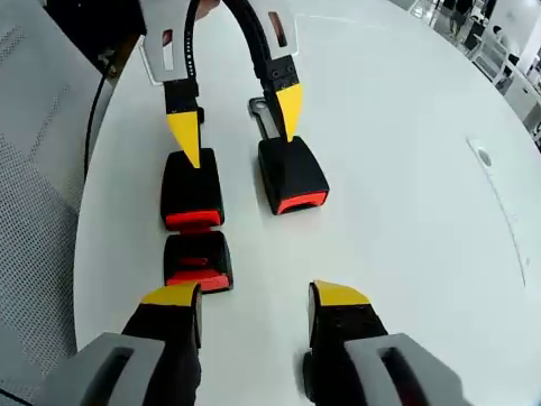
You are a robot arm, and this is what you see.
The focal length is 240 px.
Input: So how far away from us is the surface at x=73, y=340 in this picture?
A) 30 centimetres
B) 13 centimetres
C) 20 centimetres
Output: B) 13 centimetres
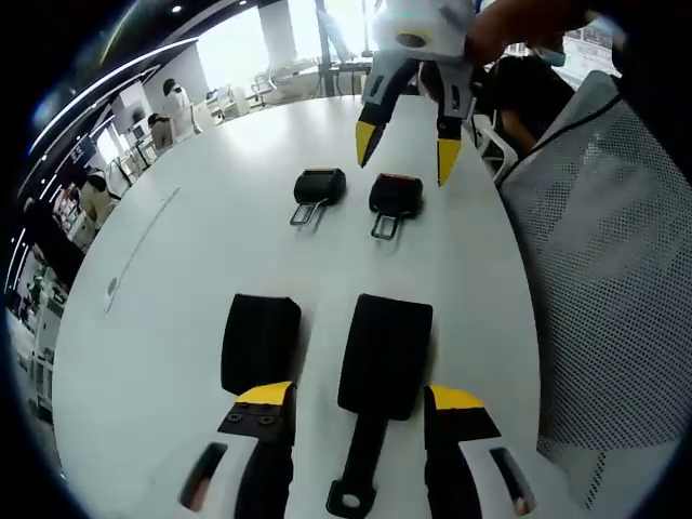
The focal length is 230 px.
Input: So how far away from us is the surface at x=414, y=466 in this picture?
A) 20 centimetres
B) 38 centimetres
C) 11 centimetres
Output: C) 11 centimetres
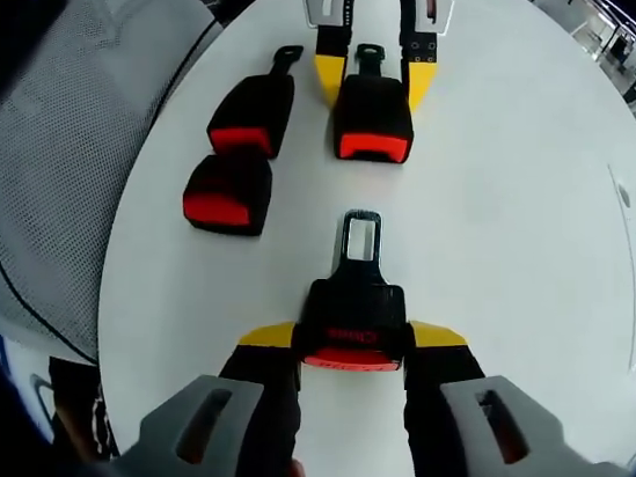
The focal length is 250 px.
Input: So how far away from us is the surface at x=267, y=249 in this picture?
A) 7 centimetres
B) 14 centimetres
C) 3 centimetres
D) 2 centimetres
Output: B) 14 centimetres
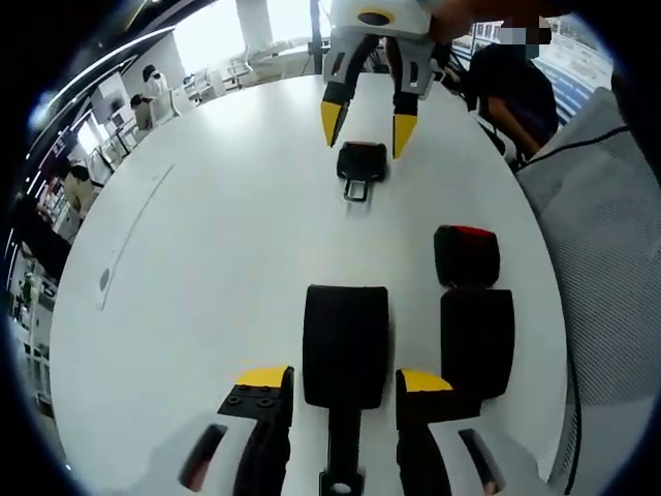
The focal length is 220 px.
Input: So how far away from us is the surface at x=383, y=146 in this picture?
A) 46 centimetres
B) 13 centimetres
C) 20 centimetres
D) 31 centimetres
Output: C) 20 centimetres
